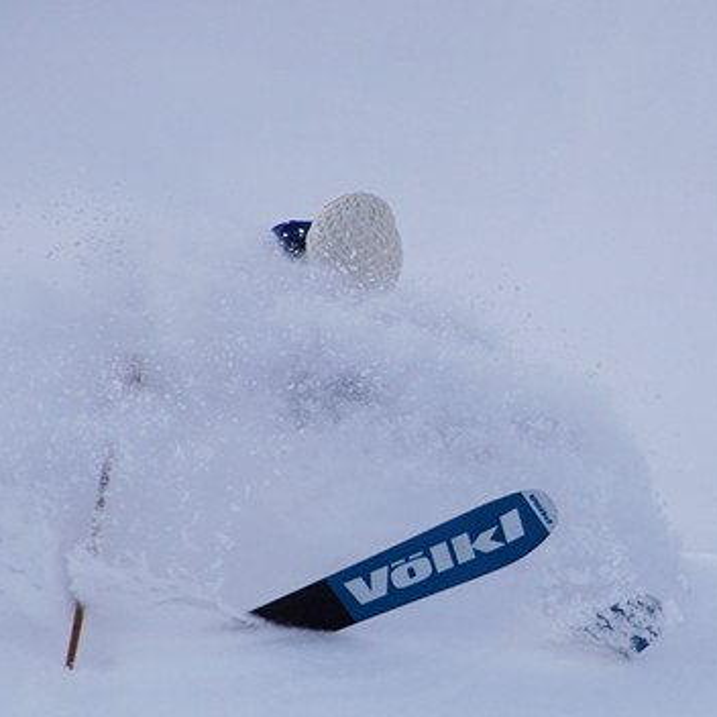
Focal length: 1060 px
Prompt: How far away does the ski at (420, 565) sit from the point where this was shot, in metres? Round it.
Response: 2.50 m

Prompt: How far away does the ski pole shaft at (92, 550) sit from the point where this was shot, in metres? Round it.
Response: 2.69 m

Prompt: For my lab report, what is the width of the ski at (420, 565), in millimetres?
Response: 140 mm

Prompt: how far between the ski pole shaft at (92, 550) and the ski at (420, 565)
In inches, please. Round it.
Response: 34 in

